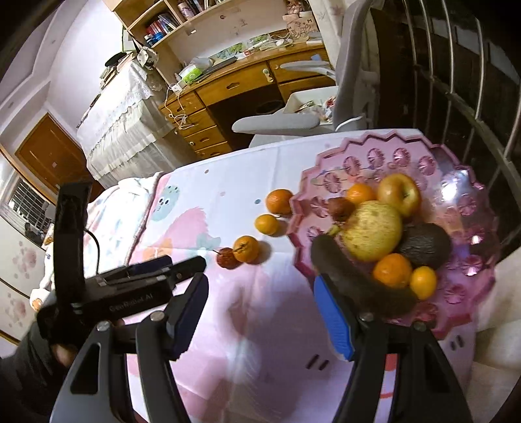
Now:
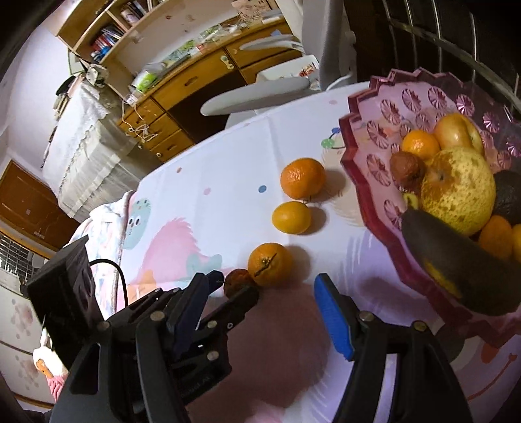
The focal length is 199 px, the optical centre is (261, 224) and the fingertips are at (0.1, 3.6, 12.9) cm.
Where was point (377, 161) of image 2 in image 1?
[322, 201]
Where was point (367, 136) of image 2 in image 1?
[321, 183]
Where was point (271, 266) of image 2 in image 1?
[244, 248]
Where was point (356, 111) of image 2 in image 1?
[318, 165]
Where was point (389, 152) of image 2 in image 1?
[338, 195]
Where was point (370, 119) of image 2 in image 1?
[330, 171]
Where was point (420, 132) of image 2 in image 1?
[361, 185]
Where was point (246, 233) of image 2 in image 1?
[239, 228]
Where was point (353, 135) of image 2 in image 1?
[307, 182]
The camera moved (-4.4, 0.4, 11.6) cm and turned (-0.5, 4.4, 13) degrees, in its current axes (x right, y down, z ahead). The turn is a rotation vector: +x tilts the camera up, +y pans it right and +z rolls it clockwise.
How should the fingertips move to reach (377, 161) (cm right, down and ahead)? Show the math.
Match in image 1: (322, 201)
Lens distortion: too large to triangulate
Depth ≈ 13.3 cm
Right of the camera ≈ 9.2 cm
Down from the camera ≈ -5.0 cm
From the fingertips = (right, down, depth) − fingertips = (9.2, -5.0, 13.3) − (0.1, 3.6, 12.9) = (9.1, -8.6, 0.4) cm
Between the fingers? no
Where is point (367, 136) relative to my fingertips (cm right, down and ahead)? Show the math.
Match in image 1: (321, 183)
Lens distortion: too large to triangulate
Depth ≈ 13.7 cm
Right of the camera ≈ 8.8 cm
Down from the camera ≈ -7.3 cm
From the fingertips = (right, down, depth) − fingertips = (8.8, -7.3, 13.7) − (0.1, 3.6, 12.9) = (8.7, -10.9, 0.8) cm
Between the fingers? no
